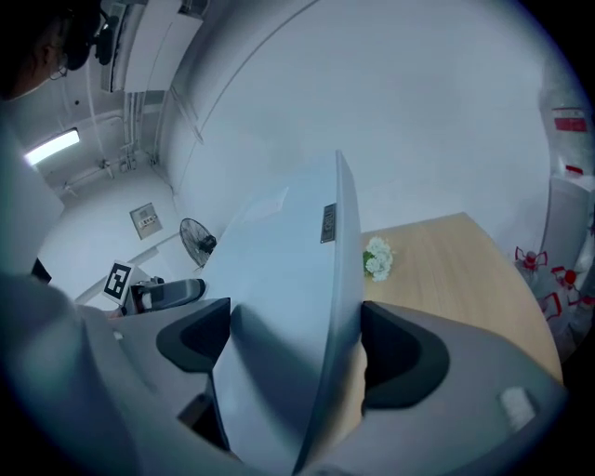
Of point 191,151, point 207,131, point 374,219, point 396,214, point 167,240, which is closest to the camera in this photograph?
point 396,214

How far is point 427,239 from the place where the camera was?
44.3cm

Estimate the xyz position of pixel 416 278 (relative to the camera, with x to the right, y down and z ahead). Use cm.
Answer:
(36.3, 13.0, 33.7)

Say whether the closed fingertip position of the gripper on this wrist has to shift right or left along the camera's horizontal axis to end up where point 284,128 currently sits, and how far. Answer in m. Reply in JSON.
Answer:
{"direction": "left", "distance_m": 0.061}

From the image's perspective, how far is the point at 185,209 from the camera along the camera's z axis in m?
2.27

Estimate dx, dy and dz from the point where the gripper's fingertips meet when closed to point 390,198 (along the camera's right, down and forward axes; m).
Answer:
(0.480, -0.236, 0.509)

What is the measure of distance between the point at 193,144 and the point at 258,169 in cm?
114.8

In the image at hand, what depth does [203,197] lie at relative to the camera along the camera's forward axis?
163.3 centimetres

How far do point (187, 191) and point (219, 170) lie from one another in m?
1.19

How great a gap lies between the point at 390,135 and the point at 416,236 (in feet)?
1.54

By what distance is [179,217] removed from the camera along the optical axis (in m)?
2.56

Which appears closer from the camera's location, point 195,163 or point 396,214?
point 396,214

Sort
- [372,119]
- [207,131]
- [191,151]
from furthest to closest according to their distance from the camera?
[191,151], [207,131], [372,119]

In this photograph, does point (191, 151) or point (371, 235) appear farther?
point (191, 151)

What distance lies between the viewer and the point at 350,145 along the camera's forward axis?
1.989ft

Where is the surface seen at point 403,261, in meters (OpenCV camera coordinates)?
(0.378, 0.094, 0.425)

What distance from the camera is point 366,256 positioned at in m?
0.46

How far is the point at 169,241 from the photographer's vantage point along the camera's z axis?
2.40 metres

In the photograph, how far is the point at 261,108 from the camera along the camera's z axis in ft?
2.40

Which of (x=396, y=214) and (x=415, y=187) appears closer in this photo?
(x=415, y=187)

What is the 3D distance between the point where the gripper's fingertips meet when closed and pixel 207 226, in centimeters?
226.3

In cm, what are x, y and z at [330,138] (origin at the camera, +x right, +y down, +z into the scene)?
(17.9, -50.2, 64.1)

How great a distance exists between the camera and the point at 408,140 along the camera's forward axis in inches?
18.07

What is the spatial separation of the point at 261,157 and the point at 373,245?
90.4cm

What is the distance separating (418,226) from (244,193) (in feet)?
4.09

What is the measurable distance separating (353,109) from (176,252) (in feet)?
11.94
